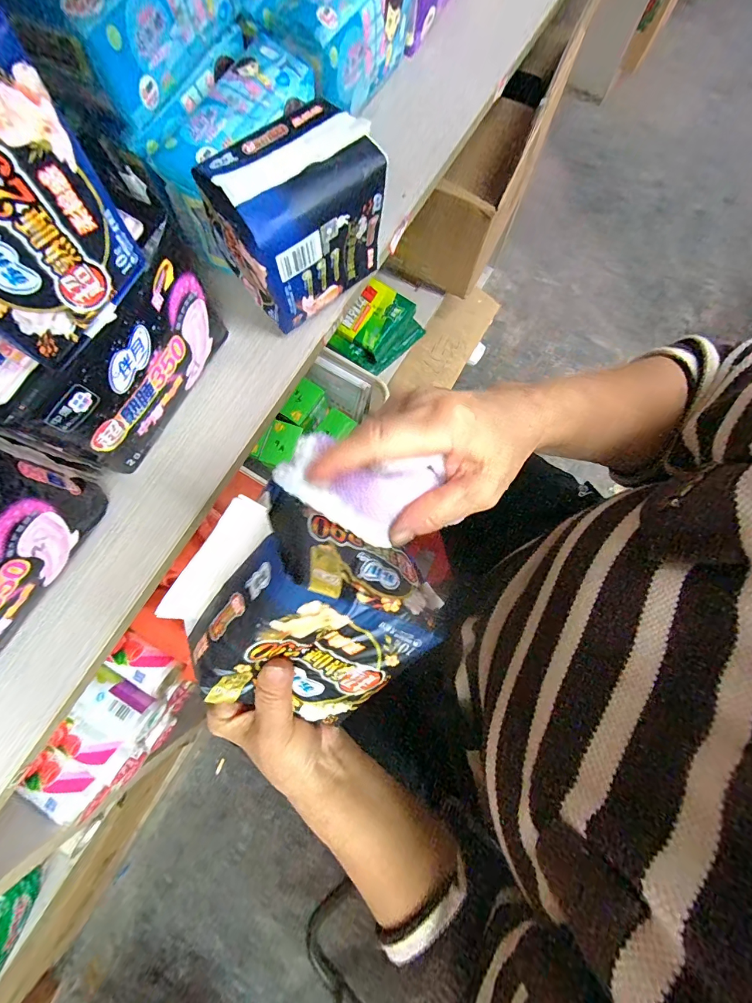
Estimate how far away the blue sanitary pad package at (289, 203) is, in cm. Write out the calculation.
Endpoints: (221, 253), (387, 159)
Physical span: about 15.0 cm
Apparent span = sqrt((387 - 221)^2 + (253 - 159)^2) = 191 px
Focal length: about 400 px
Distance = focal length * physical span / apparent span = 400 * 15.0 / 191 = 31.4 cm
